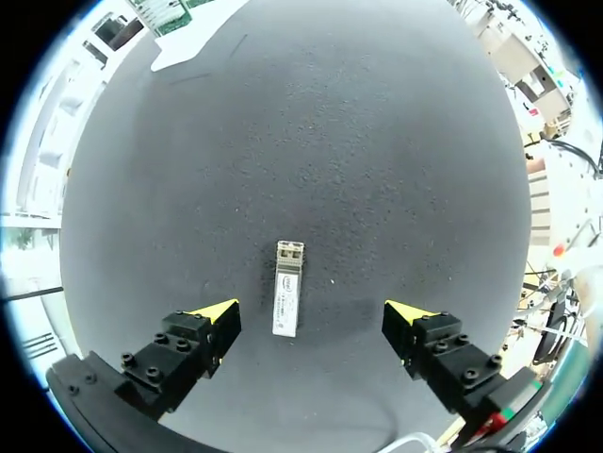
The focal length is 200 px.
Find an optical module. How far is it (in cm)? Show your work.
Location: (287, 300)
Edges: (274, 287), (299, 290)
Apparent size = √((299 - 274)² + (290 - 287)²) = 25 px
Actual size ≈ 1.4 cm
Distance from the camera = focal length · actual size / apparent size = 200 · 1.4 / 25 = 11.2 cm
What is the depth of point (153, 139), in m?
0.12
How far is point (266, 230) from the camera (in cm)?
11.1
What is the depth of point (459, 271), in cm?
10.4
